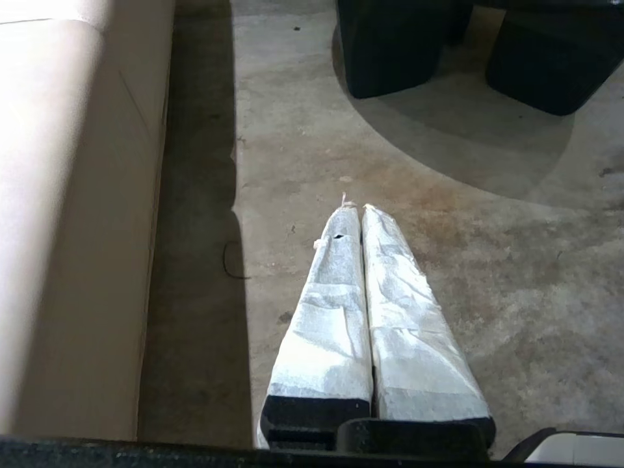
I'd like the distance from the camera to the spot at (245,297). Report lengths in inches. 30.9
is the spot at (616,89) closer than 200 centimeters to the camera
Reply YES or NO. YES.
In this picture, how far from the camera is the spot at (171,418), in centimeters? 67.2
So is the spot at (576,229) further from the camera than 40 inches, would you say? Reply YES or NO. NO.
